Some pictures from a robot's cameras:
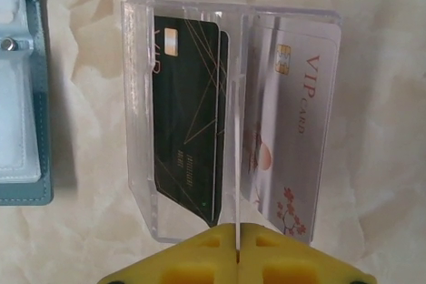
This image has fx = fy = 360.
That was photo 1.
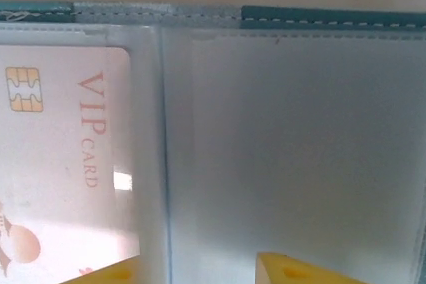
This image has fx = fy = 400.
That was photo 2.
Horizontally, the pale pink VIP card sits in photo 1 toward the right.
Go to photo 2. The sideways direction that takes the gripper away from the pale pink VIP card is right.
